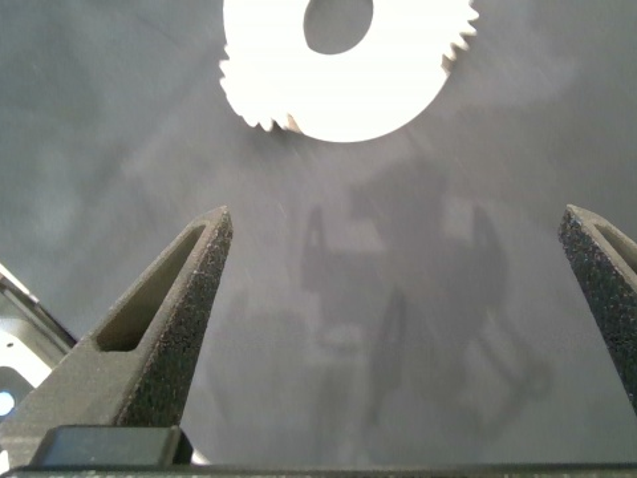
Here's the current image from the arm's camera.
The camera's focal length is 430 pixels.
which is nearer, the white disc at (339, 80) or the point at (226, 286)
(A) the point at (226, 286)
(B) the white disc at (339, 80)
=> (B)
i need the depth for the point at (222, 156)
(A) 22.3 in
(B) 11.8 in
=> (B)
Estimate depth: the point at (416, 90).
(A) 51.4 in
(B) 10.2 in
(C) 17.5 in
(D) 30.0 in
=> (B)
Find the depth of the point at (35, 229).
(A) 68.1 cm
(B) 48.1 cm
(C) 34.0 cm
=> (C)
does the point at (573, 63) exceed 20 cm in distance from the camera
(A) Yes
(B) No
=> (A)
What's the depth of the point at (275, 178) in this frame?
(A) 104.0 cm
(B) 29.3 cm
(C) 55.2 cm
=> (B)
